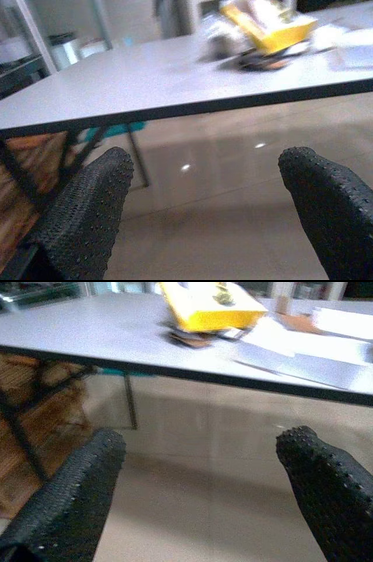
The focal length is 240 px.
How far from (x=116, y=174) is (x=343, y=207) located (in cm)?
7.0

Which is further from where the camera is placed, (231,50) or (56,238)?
(231,50)

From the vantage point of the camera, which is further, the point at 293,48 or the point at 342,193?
the point at 293,48

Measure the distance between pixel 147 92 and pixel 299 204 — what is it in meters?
0.346

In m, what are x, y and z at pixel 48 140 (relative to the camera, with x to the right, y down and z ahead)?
(-0.514, 0.007, 0.869)

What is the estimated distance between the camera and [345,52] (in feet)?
1.053

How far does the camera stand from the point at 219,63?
469 millimetres

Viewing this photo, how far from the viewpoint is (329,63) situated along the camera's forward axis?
36.0cm

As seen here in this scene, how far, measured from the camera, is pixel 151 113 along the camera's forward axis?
13.57 inches

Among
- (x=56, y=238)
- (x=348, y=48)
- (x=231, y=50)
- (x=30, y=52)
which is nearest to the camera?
(x=56, y=238)

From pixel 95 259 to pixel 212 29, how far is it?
1.561 ft

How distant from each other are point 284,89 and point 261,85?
35 millimetres

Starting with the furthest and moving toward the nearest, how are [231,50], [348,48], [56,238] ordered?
[231,50], [348,48], [56,238]

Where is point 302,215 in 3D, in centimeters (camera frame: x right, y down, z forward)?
(4.1, 2.8, 8.5)

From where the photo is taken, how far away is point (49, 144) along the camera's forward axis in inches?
33.56

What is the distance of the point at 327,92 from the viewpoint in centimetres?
31.2

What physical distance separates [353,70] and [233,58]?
0.725ft

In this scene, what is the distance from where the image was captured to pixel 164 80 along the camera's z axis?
44.5 cm

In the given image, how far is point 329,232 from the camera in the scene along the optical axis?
0.068 metres

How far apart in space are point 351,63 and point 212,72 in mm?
209

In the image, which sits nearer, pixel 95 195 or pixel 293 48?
pixel 95 195

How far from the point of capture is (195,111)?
33.9 cm

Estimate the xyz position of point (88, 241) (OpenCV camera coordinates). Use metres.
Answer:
(-0.026, 0.027, 0.062)
